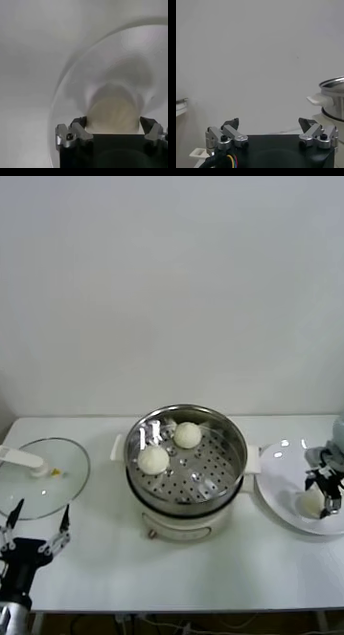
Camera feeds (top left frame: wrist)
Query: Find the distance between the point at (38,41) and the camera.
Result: ~25.3 cm
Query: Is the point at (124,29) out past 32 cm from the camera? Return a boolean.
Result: false
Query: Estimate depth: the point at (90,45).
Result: ~24.1 cm
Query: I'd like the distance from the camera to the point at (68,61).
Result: ~24.7 cm
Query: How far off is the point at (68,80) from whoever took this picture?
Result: ~23.1 cm
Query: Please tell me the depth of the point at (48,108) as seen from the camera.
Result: ~25.4 cm
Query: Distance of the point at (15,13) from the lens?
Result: ~25.7 cm
